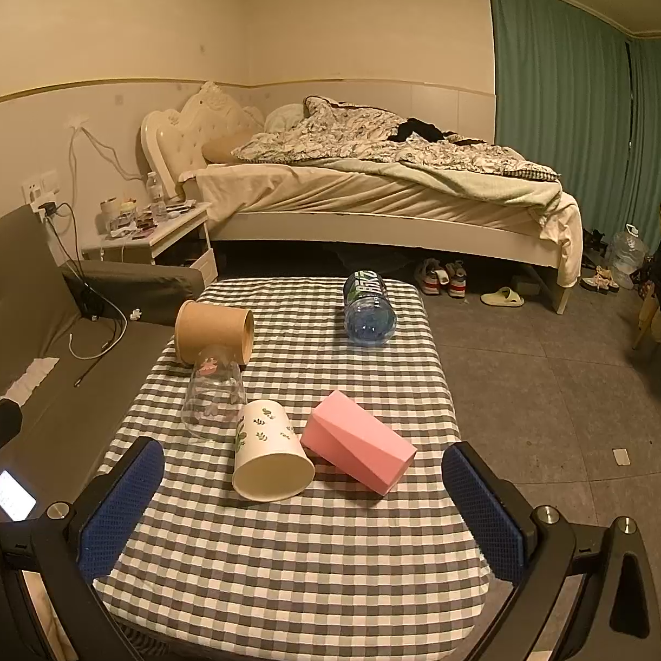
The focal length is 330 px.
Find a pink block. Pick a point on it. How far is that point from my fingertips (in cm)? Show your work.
Where the fingertips would meet: at (307, 436), depth ≈ 12.9 cm
Pink block: at (342, 431), depth ≈ 28.7 cm
Ahead = object depth - fingertip depth = 28.7 - 12.9 = 15.8 cm
Right of the fingertips ≈ 3.2 cm
Down from the fingertips ≈ 4.0 cm
Distance = sqrt(ahead^2 + right^2 + down^2) = sqrt(15.8^2 + 3.2^2 + 4.0^2) = 16.6 cm
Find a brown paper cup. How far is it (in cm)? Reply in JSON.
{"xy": [201, 324], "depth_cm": 39.9}
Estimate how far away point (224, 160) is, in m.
1.536
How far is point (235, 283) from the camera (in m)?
0.625
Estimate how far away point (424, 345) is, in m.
0.455
